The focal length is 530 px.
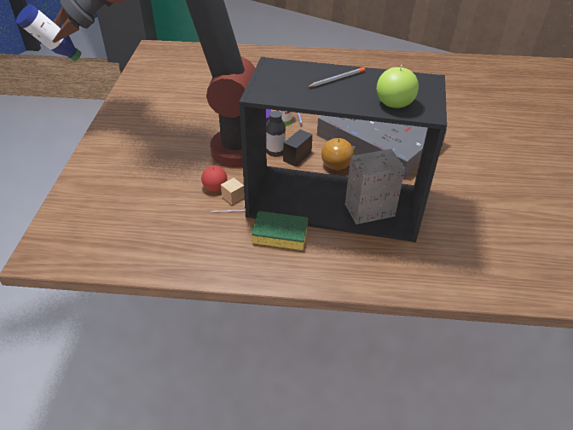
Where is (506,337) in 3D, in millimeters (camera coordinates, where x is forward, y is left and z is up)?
(2069, -844, -470)

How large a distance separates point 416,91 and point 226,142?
52.1 centimetres

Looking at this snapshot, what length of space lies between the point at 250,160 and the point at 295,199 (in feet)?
0.546

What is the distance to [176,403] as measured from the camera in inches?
72.80

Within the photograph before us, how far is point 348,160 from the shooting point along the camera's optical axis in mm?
1278

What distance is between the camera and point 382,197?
1.132m

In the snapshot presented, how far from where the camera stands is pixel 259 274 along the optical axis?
107.2 centimetres

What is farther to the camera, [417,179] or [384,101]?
[417,179]

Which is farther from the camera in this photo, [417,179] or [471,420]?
[471,420]

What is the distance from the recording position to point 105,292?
3.490 feet

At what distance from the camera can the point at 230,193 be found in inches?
47.12

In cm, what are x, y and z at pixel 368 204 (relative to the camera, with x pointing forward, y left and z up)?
(113.4, -17.4, 2.3)

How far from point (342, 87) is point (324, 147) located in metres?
0.275

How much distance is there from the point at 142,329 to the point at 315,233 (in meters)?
1.172

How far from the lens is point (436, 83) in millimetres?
1043

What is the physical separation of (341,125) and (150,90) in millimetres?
607

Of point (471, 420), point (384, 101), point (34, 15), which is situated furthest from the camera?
point (471, 420)

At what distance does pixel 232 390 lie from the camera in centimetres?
188.8

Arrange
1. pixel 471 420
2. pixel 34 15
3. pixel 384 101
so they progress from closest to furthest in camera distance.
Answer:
pixel 384 101 → pixel 34 15 → pixel 471 420

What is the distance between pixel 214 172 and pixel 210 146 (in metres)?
0.186

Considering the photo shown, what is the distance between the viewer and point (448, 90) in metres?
1.596

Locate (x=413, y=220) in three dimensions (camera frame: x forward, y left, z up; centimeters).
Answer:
(115.8, -27.5, -1.2)
